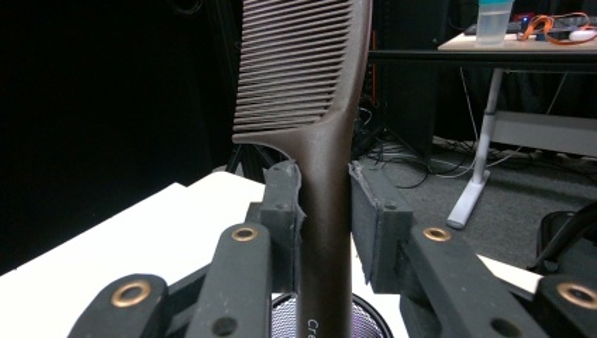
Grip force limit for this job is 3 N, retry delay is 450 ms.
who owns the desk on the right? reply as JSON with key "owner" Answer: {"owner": "can't tell from the photo"}
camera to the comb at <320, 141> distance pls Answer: Approx. 8.7 centimetres.
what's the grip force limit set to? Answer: 3 N
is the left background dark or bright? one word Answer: Dark
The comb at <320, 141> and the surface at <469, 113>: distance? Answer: Approx. 176.2 centimetres.
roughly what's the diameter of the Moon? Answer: About 3,474 km
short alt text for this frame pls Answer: Comb upright between gripper fingers
